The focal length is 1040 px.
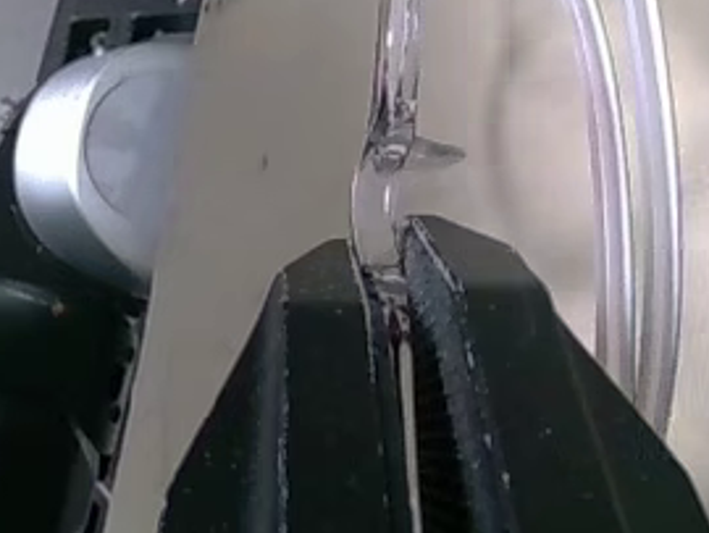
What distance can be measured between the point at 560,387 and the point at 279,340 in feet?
0.065

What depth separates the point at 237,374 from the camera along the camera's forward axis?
0.245ft

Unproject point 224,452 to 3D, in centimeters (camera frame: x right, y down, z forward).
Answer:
(-0.9, 1.2, 6.8)

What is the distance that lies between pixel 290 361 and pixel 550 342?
0.019 meters

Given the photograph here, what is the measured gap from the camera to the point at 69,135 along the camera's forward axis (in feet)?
1.082

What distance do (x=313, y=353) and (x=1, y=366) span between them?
26.6 centimetres

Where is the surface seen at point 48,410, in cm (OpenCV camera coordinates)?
(-9.9, 4.6, 32.8)

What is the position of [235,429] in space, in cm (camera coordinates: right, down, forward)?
(-0.8, 1.1, 7.0)

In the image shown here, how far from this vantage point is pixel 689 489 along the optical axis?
0.069m

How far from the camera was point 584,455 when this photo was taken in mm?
68

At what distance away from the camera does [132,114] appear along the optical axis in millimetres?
341

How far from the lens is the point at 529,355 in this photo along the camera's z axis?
0.074 metres

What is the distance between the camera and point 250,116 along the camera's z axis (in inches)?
6.73

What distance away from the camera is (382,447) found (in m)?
0.068

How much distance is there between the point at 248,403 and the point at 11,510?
272 millimetres

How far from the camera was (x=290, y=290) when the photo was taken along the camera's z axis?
0.081m

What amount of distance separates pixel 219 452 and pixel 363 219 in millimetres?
38
